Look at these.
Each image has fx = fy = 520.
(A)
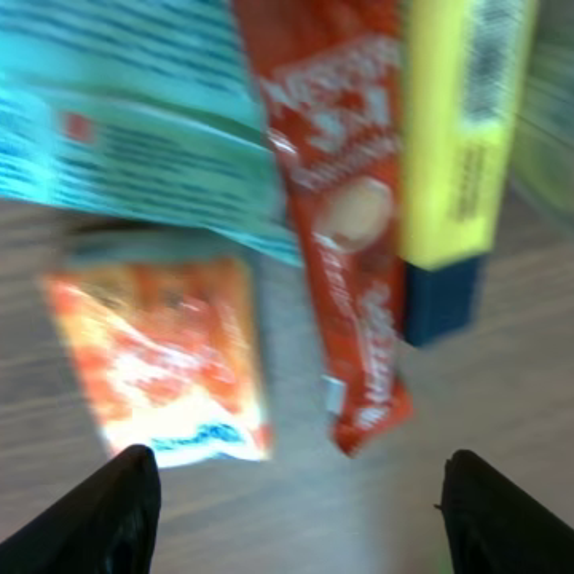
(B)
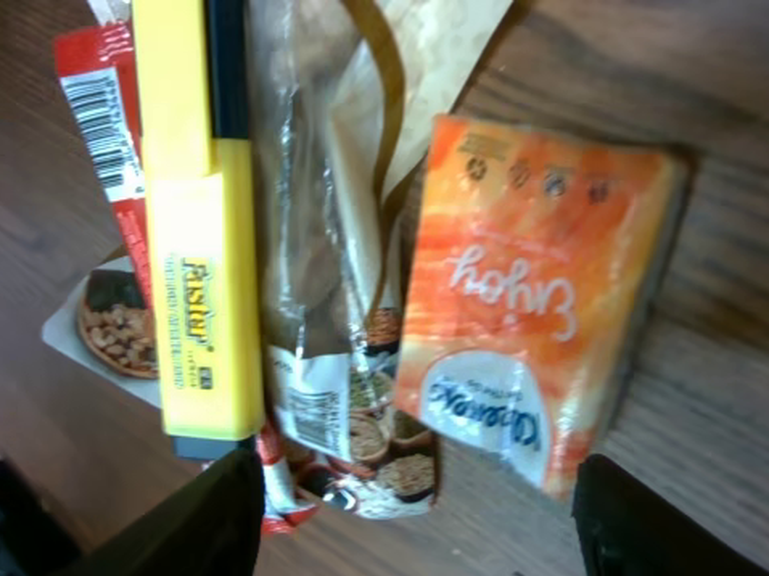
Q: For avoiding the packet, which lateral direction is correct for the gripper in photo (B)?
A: left
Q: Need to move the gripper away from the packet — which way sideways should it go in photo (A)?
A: right
